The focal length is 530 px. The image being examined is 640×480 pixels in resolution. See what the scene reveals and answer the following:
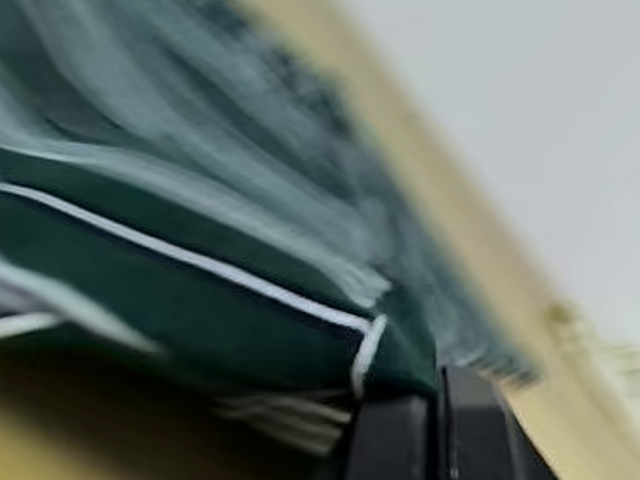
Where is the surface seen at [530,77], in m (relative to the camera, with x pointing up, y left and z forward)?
(0.167, -0.220, 0.576)

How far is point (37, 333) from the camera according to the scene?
0.331ft

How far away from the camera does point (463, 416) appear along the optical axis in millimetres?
67

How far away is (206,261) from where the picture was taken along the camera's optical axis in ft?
0.311

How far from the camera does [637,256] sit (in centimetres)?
53.5

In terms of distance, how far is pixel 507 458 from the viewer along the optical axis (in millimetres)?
60

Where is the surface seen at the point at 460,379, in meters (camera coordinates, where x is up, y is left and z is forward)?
(-0.020, -0.020, 0.074)

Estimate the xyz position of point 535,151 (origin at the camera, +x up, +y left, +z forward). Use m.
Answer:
(0.094, -0.230, 0.573)

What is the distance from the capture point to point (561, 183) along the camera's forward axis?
564mm

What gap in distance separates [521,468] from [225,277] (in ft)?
0.184

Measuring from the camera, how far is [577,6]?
1.823 feet

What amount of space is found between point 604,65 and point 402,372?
0.582m

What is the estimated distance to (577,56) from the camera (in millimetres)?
559

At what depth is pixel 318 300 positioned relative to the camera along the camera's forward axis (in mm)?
85
